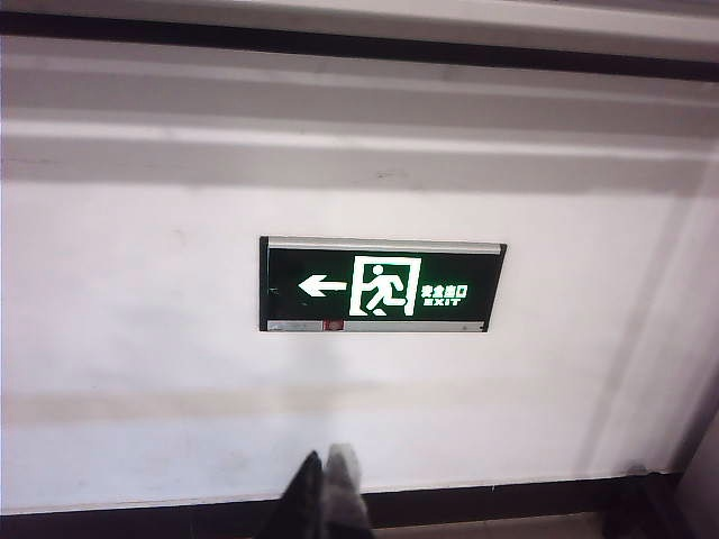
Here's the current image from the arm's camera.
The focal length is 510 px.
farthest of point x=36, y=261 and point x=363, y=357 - Point x=363, y=357
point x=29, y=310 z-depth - 422 mm
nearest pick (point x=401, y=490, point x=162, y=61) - Point x=162, y=61
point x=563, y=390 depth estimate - 592 mm
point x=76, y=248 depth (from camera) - 411 mm
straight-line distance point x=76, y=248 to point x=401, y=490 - 454 mm
